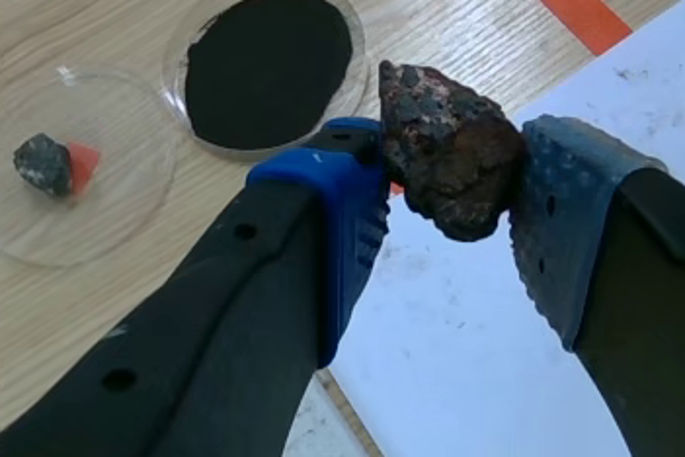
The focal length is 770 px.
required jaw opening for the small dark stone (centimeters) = 2.2
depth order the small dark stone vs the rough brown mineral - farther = small dark stone
